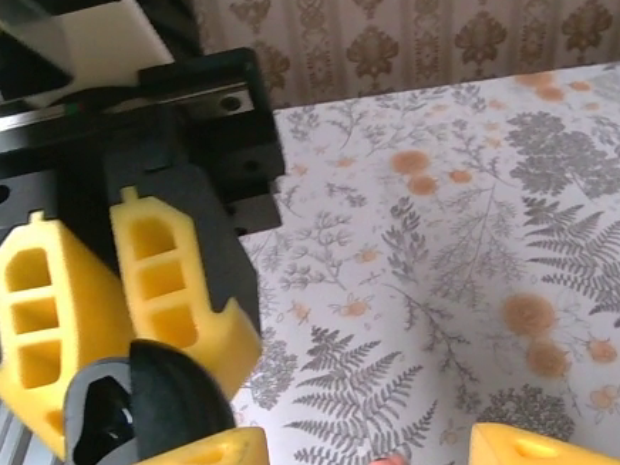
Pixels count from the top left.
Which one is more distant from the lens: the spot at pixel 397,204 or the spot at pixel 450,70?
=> the spot at pixel 450,70
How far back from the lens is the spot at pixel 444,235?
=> 0.478 m
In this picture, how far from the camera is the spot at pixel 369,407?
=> 0.371 m
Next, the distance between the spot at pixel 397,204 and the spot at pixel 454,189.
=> 0.057 m
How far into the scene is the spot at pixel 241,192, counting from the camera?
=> 0.191 m
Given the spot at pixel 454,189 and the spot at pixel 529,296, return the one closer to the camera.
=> the spot at pixel 529,296
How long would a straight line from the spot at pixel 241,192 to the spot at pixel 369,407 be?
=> 0.231 m
